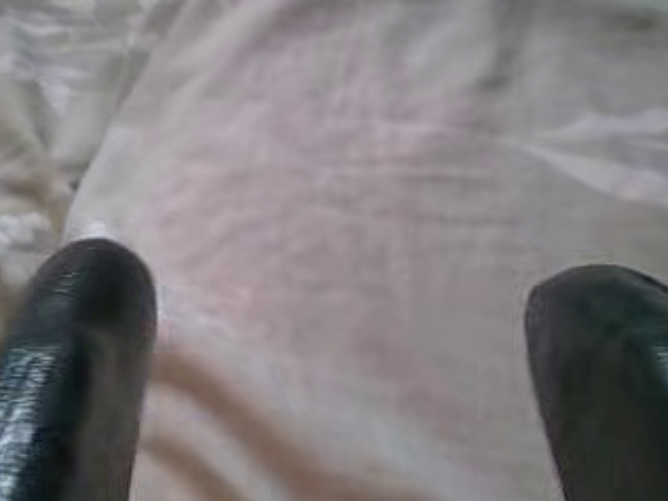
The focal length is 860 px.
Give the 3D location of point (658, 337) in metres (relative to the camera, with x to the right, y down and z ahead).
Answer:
(0.030, 0.008, 0.081)

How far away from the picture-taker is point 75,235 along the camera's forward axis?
0.319 metres

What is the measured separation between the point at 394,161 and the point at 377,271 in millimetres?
55

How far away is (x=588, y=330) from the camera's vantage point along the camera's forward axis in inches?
3.62

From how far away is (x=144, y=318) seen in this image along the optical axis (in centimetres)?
9.7

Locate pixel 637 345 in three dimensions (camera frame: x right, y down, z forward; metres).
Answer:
(0.029, 0.009, 0.082)

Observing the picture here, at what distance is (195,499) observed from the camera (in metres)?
0.243

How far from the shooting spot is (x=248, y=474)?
0.245m

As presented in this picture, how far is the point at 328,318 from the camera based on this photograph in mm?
281

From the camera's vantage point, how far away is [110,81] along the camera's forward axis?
46.7cm

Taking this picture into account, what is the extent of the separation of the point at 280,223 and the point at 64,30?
0.859 ft

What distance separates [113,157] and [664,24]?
256mm

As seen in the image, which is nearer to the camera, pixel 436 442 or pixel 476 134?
pixel 436 442

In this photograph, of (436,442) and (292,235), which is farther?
(292,235)

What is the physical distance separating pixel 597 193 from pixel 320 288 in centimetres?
11.9

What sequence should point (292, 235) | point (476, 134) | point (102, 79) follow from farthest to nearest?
point (102, 79)
point (476, 134)
point (292, 235)

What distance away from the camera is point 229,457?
0.813 ft

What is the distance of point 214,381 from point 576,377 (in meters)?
0.180

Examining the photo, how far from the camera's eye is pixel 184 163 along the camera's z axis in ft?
1.083

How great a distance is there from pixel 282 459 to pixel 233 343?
0.042 metres

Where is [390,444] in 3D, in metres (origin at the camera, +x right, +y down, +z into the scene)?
(0.017, 0.058, 0.255)

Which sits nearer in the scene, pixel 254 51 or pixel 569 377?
pixel 569 377

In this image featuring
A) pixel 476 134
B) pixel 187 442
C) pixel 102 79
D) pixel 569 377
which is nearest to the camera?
pixel 569 377
